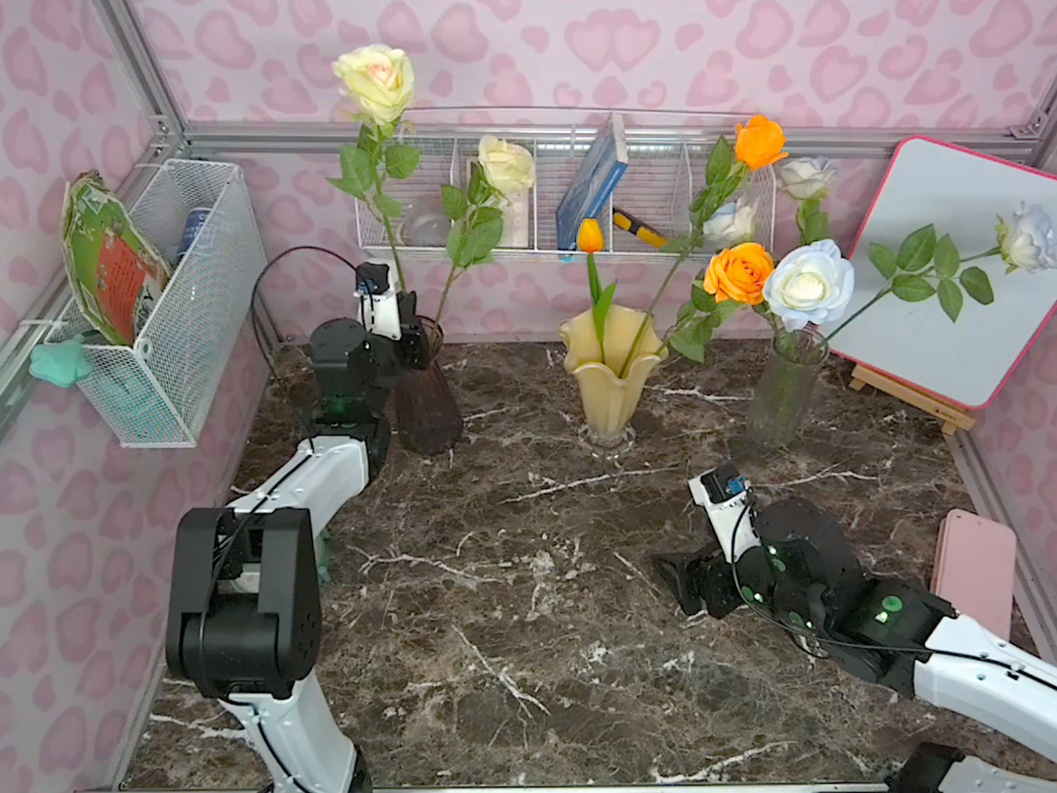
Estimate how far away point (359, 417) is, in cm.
75.3
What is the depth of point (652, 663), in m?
0.871
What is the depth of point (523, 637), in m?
0.893
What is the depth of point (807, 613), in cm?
61.7
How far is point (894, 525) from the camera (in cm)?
99.3
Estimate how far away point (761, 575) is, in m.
0.666
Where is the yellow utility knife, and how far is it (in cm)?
(628, 221), 99.9 cm
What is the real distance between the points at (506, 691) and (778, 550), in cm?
42.9
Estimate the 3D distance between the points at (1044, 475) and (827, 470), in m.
0.304
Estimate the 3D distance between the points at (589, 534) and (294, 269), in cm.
66.2
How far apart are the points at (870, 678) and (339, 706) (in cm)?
61.1
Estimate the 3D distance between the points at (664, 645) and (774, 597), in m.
0.275
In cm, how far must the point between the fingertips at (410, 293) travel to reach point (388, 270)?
12.0
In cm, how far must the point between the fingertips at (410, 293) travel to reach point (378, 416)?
22.0
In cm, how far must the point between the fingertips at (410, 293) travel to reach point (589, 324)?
24.4
